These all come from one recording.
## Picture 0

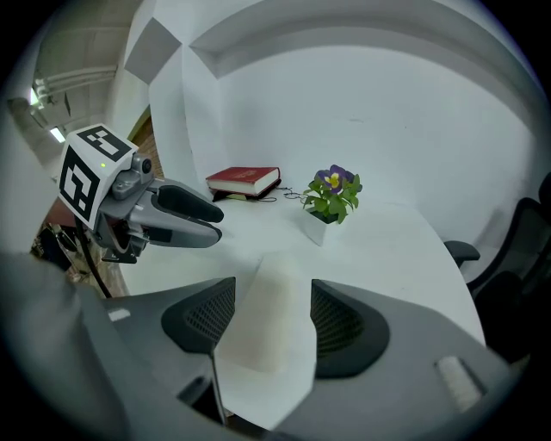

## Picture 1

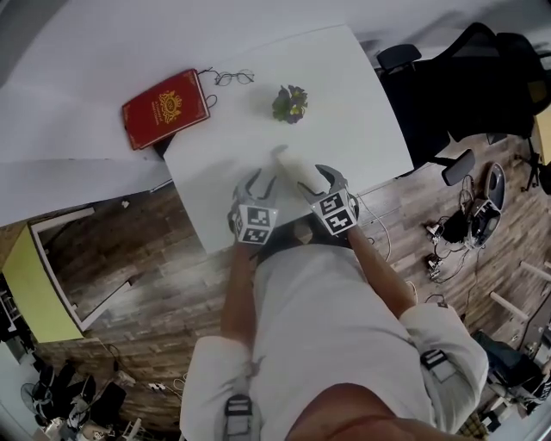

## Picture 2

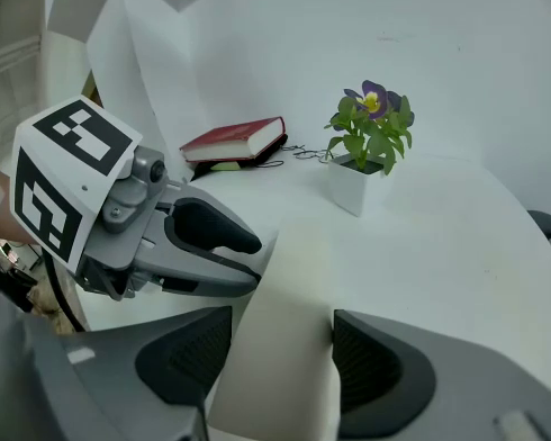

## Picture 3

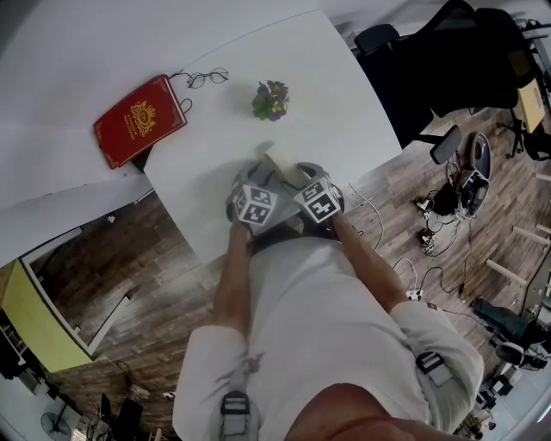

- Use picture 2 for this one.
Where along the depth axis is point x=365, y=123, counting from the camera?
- about 0.144 meters
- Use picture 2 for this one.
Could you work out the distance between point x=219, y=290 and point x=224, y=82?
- about 0.571 meters
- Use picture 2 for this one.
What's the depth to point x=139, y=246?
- about 0.092 meters
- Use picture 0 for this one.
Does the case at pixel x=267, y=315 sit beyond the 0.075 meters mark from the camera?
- yes
